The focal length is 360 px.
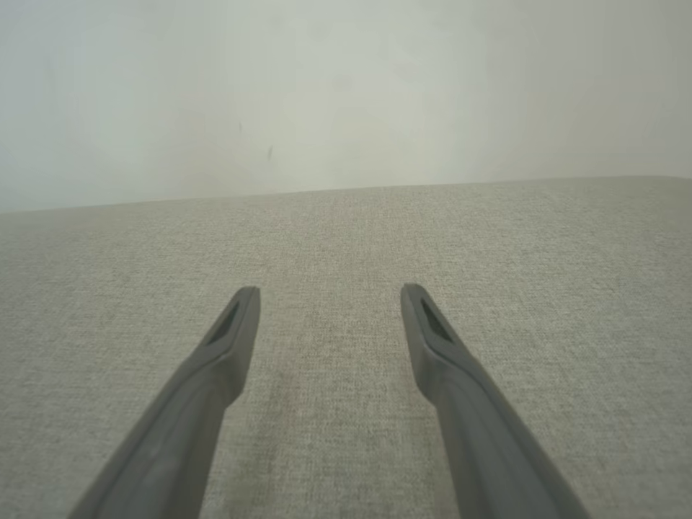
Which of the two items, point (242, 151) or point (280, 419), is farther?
point (242, 151)

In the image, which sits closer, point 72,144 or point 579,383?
point 579,383

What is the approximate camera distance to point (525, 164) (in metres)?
0.47

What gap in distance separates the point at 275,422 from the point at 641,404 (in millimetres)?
130

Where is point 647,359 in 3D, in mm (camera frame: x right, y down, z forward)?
(120, 40, 135)

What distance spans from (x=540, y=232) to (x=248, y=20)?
394 mm

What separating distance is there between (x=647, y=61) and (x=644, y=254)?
347 millimetres

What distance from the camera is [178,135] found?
481mm

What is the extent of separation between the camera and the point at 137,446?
5.9 centimetres

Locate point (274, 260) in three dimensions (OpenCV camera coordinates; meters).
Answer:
(-0.041, 0.001, 0.205)

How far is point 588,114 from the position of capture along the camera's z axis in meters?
0.44

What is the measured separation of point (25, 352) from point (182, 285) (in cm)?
7.3

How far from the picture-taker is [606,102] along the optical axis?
0.43 meters

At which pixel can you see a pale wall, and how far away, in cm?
[342, 93], 44.4 cm

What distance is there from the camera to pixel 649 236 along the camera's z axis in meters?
0.22

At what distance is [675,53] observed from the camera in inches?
15.66

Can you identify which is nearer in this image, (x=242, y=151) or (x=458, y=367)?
(x=458, y=367)

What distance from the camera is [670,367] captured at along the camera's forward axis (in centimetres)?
13.1
